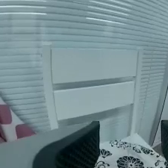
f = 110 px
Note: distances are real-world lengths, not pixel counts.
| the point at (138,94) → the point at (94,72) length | 236mm |
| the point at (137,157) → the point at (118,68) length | 378mm |
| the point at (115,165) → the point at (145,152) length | 140mm |
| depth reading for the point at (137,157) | 398mm |
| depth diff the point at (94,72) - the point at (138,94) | -85mm |
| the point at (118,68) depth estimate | 393mm |
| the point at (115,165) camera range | 390mm |
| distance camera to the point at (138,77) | 430mm |
